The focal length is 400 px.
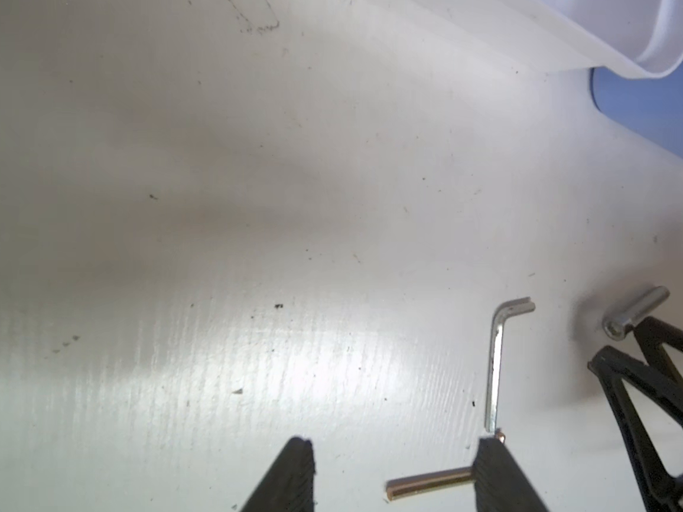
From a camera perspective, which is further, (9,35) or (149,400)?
(149,400)

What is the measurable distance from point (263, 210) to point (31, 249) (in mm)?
65

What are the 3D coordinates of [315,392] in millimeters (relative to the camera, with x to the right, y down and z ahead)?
(-9, 52, 167)

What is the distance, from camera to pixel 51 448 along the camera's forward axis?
0.455ft

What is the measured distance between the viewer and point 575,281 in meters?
0.214

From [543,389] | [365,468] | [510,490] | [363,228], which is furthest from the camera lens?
[543,389]

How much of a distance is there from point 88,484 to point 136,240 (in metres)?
0.076

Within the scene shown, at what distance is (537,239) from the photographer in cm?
19.7

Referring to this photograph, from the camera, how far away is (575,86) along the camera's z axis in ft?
0.616

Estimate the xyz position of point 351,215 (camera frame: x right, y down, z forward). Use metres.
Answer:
(0.005, -0.015, 0.158)

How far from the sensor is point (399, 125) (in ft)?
0.518

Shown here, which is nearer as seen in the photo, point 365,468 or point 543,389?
point 365,468

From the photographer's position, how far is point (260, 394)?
0.523ft

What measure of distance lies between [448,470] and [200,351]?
0.138m

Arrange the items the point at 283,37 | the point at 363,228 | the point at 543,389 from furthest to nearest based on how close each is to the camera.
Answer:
the point at 543,389
the point at 363,228
the point at 283,37

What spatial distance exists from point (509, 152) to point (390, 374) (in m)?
0.113

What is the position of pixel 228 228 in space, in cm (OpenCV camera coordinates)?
(-3.8, -0.9, 14.4)

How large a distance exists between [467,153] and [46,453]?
180 millimetres

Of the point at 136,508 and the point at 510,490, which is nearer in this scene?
the point at 510,490

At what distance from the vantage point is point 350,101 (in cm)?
14.9

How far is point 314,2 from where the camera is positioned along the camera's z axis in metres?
0.138

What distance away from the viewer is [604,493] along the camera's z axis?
263 mm

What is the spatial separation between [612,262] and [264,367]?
20.9 centimetres
